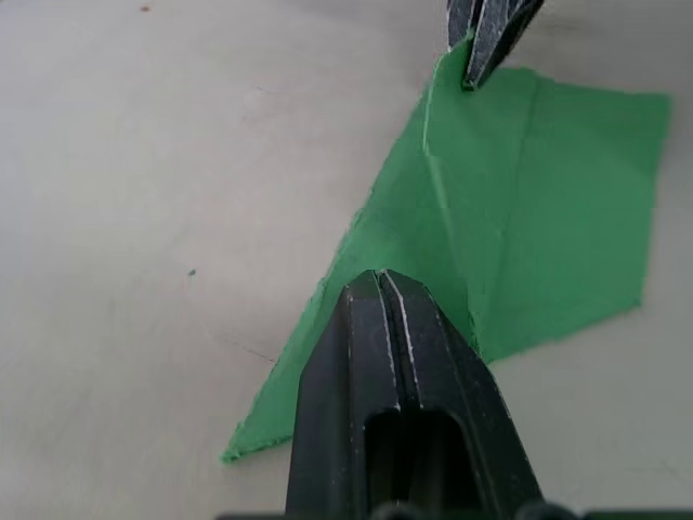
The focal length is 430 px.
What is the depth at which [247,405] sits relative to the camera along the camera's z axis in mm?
89

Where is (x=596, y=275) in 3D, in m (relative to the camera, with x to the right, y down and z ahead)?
(0.062, 0.004, 0.106)

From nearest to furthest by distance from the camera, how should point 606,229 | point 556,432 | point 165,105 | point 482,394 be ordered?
1. point 482,394
2. point 556,432
3. point 606,229
4. point 165,105

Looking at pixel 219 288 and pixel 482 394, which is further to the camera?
pixel 219 288

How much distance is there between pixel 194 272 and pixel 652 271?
0.373 feet

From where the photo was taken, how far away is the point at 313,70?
0.142 metres

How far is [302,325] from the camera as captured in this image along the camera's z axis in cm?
9.7

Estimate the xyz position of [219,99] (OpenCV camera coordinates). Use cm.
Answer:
(-4.1, -5.2, 13.8)

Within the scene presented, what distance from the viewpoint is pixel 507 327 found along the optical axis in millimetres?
101

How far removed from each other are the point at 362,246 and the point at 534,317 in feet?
0.148

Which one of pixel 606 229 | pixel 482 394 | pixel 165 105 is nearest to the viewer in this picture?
pixel 482 394

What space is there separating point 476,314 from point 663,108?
91 millimetres

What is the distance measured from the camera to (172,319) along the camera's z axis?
100 mm

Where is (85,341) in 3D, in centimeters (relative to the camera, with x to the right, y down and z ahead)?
(-6.1, 1.9, 9.8)

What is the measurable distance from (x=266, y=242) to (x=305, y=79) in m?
0.063

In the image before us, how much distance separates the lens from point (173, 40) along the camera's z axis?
0.508 feet

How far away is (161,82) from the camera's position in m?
0.143

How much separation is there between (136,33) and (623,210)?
17.5cm

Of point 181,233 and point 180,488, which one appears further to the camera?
point 181,233

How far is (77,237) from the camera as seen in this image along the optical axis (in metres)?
0.112

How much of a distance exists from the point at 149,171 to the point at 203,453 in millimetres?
80

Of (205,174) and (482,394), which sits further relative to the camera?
(205,174)

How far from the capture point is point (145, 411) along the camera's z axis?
0.089 meters
